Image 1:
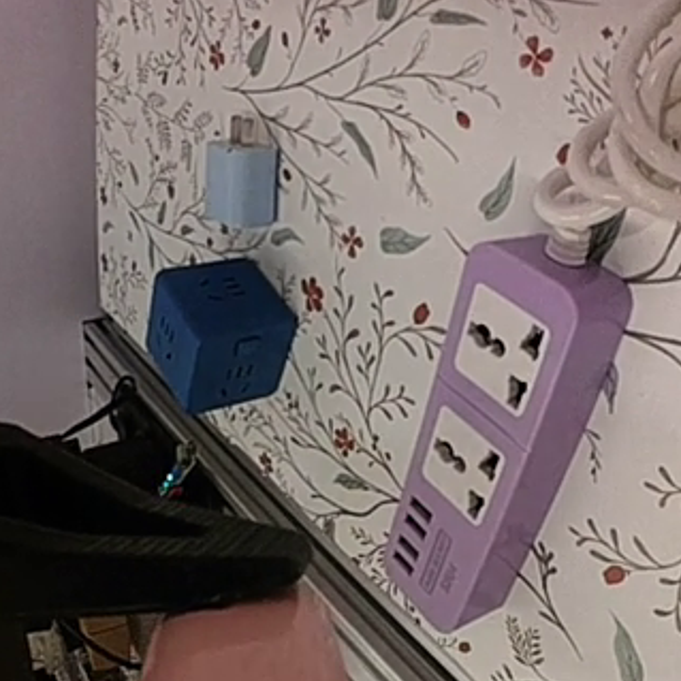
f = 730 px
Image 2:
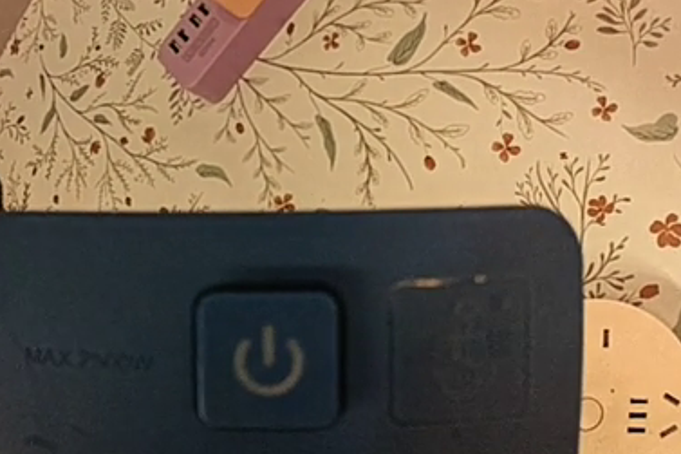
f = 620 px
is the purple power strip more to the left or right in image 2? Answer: Left.
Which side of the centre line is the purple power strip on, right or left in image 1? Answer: Right.
